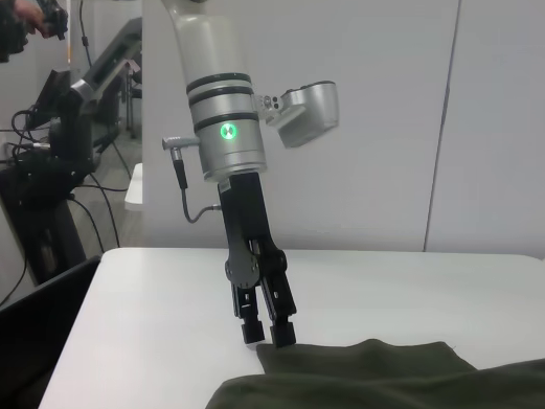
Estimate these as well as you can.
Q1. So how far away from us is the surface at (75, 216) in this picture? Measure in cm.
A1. ~189.8cm

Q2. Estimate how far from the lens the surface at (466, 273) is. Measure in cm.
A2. ~81.0cm

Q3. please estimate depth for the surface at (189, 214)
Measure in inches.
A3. ~34.4in

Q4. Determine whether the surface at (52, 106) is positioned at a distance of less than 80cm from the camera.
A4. No

